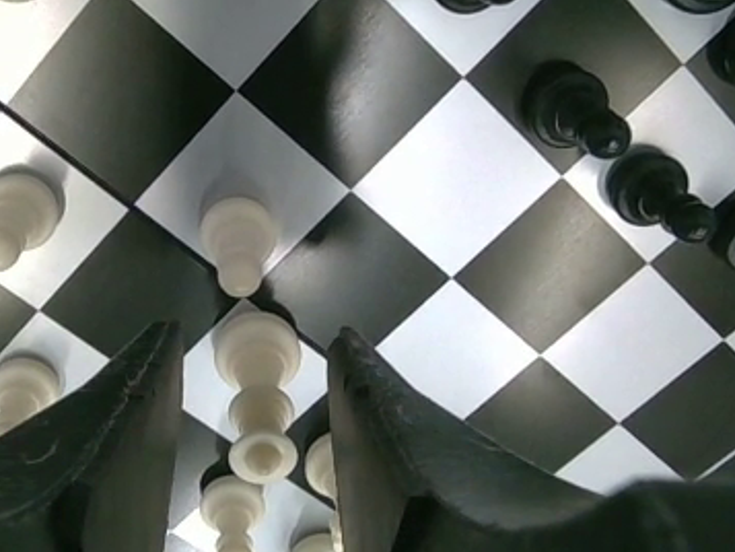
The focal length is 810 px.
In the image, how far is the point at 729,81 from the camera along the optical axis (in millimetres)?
169

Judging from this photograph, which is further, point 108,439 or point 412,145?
point 412,145

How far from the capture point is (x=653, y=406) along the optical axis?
8.18 inches

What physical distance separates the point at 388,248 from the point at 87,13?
7.7 centimetres

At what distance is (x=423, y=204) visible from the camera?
0.560 feet

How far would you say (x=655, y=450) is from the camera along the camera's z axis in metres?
0.21

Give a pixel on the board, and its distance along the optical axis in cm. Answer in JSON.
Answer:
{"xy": [363, 66], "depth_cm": 15.4}

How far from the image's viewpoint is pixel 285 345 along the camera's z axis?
6.79 inches

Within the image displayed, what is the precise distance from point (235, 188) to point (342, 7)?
0.04m

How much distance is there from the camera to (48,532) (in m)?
0.06

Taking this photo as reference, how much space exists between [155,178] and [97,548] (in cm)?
9.2

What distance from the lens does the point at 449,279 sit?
0.591 ft

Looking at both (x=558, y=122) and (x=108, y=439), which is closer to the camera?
(x=108, y=439)

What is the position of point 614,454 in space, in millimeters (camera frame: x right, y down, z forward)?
(61, 45, 213)

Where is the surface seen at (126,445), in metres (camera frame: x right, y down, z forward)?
(-0.029, 0.021, 0.095)

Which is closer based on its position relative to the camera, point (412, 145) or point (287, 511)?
point (412, 145)

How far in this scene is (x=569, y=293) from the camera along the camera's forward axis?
0.615ft

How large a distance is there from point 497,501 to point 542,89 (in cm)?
10.5
